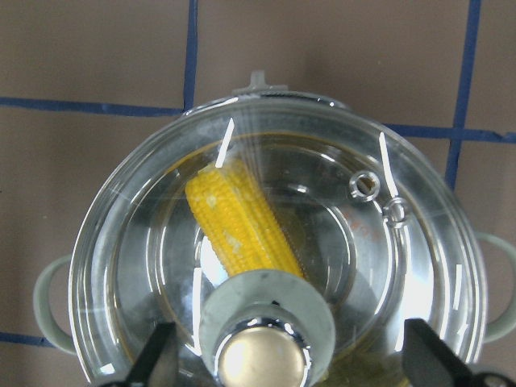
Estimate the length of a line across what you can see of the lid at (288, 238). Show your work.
Actual size ≈ 22.6 cm
Edge pixels: (77, 238), (473, 238)
Size in pixels = 473 - 77 = 396 px
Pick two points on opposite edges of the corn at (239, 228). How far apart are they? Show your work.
Actual size ≈ 4.9 cm
Edge pixels: (211, 243), (272, 212)
Size in pixels = √((272 - 211)² + (243 - 212)²) = 68 px
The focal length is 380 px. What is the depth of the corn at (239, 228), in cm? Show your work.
Depth = focal length · actual size / size in pixels = 380 · 4.9 / 68 = 27.4 cm
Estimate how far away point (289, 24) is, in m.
0.326
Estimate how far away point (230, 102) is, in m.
0.210
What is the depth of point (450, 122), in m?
0.327
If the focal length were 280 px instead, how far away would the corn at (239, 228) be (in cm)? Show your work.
Depth = focal length · actual size / size in pixels = 280 · 4.9 / 68 = 20.2 cm
